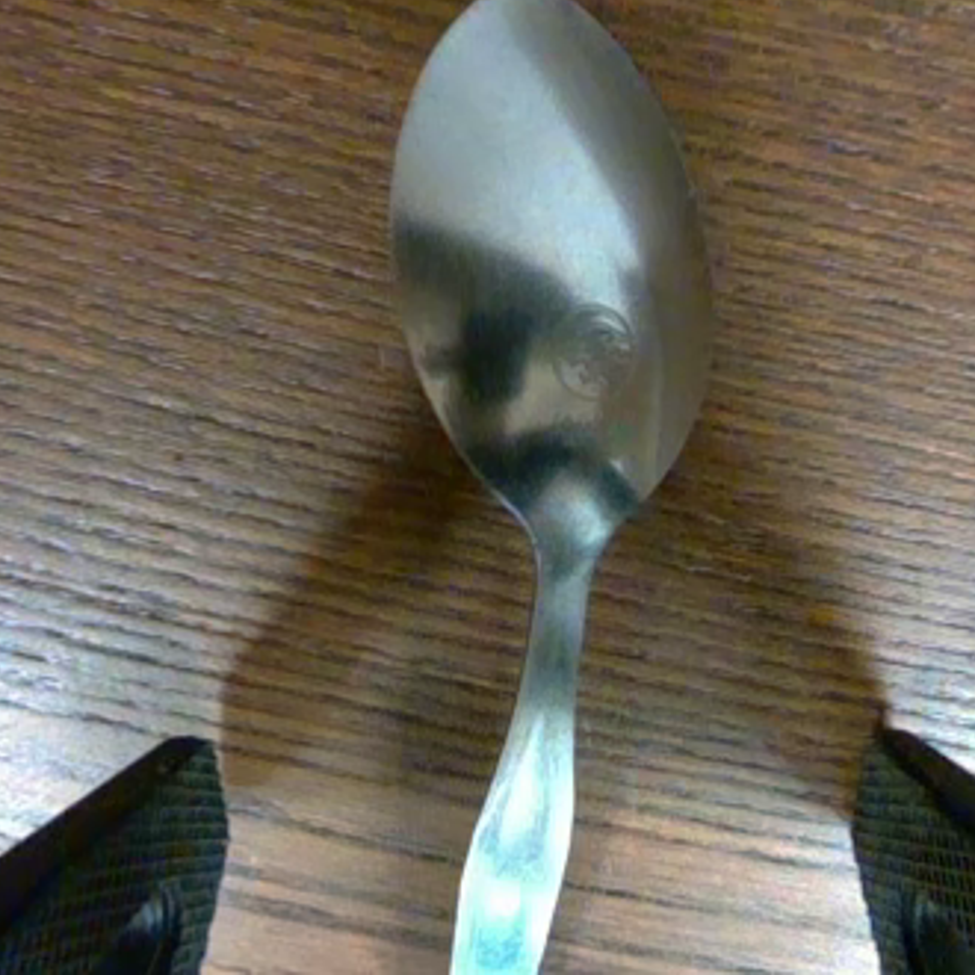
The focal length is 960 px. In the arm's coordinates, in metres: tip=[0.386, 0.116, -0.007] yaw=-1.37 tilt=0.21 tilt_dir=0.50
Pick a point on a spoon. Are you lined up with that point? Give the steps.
Spoon: pixel (548, 220)
Spot straight below the gripper: (536, 775)
Error right in the image: about 0.000 m
Error up in the image: about 0.055 m
Image right, in the arm's axes = (cos(yaw), sin(yaw)) = (cos(-1.37), sin(-1.37)) = (0.199, -0.980)
Image up, in the arm's axes = (-sin(yaw), cos(yaw)) = (0.980, 0.199)
Move = error right * image right + error up * image up = 0.000 * (0.199, -0.980) + 0.055 * (0.980, 0.199) = (0.054, 0.011) m
New position = tip + move = (0.386, 0.116) + (0.054, 0.011) = (0.440, 0.127) m
Distance to move = sqrt(0.054^2 + 0.011^2) = 0.055 m
Lined up (within 0.02 m)? 0.055 >= 0.02, so no
